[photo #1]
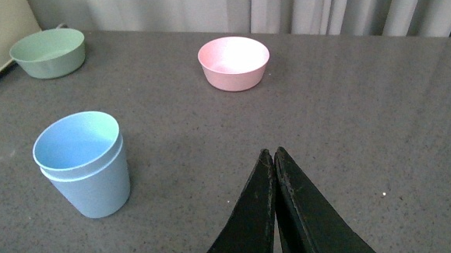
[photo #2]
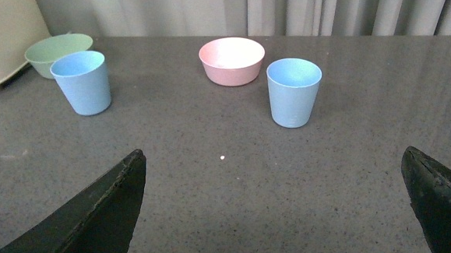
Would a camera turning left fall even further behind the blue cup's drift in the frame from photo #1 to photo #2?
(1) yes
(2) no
(1)
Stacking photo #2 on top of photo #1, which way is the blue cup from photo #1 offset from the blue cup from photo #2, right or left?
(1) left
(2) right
(1)
